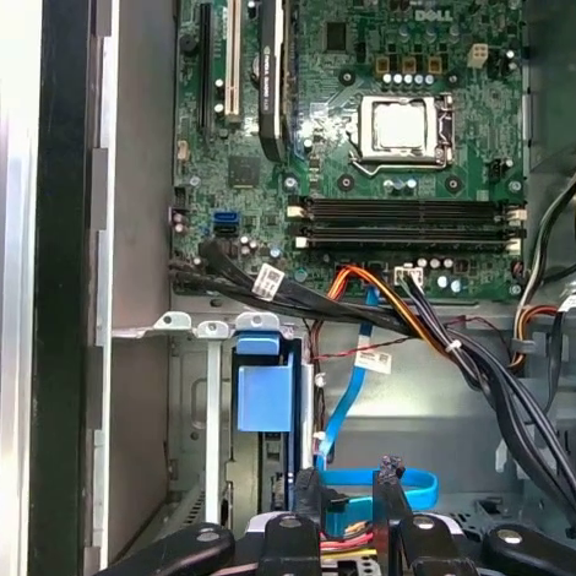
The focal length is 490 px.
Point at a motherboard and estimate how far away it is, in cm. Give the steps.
Location: (349, 131)
Edges: (175, 151), (522, 151)
Size in the image = 522 − 175 = 347 px
Actual size ≈ 24.2 cm
Depth = focal length × actual size ÷ size in the image = 490 × 24.2 ÷ 347 = 34.2 cm
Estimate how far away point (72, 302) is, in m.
0.179
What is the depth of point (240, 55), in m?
0.330
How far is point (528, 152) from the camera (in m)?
0.349
